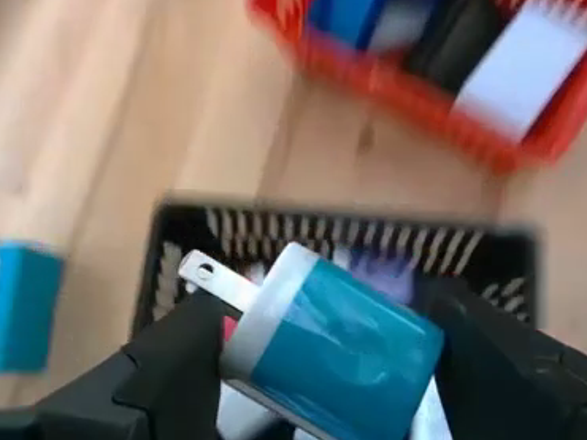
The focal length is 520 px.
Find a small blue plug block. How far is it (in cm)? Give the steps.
Position in the image: (30, 269)
Endpoints: (10, 370), (33, 245)
Apparent span = sqrt((33 - 10)**2 + (370 - 245)**2) = 127 px
Real span ~ 6.0 cm
Distance = focal length * real span / apparent span = 520 * 6.0 / 127 = 24.6 cm
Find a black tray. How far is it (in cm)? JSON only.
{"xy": [483, 253], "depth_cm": 20.7}
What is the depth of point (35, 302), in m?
0.259
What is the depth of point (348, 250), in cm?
22.2
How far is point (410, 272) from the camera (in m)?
0.219
